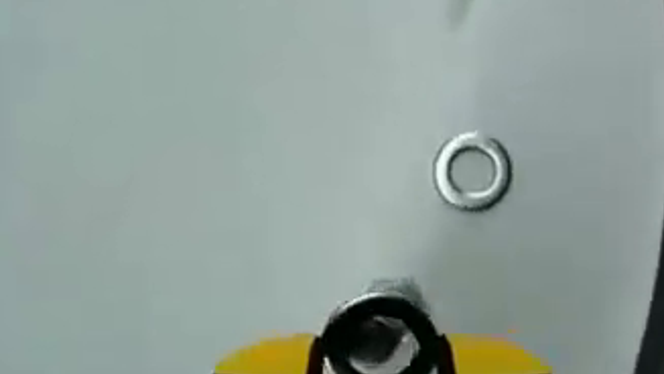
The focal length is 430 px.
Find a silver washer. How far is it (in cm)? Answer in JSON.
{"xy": [478, 143], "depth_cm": 20.6}
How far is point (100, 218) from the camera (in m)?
0.235
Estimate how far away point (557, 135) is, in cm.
20.0
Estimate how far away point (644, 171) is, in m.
0.188
